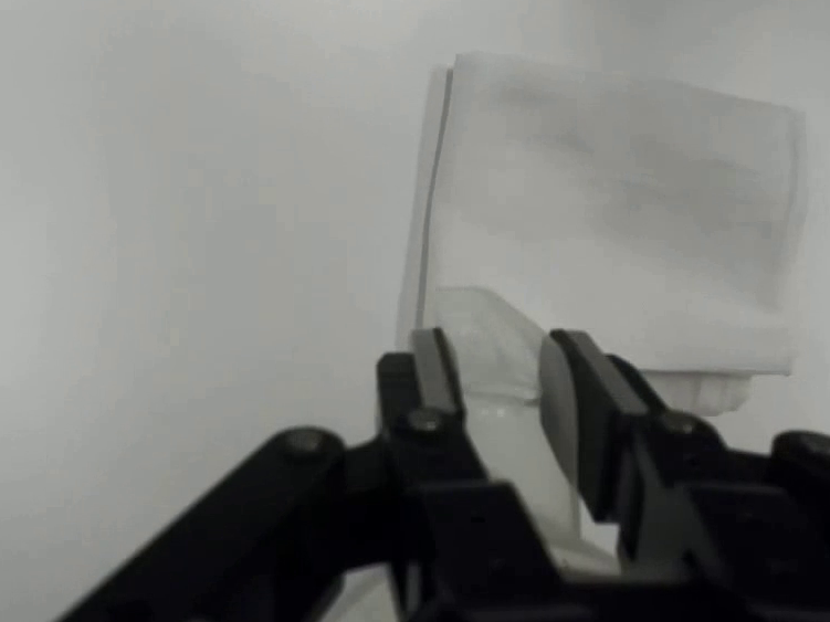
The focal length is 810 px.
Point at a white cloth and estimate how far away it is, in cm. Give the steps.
Position in the image: (619, 183)
Endpoints: (429, 209), (790, 263)
Apparent size = √((790 - 429)² + (263 - 209)²) = 365 px
True size ≈ 17.5 cm
Distance from the camera = focal length · true size / apparent size = 810 · 17.5 / 365 = 38.8 cm
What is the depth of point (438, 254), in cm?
38.8
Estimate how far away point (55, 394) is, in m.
0.378
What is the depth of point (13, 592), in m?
0.375
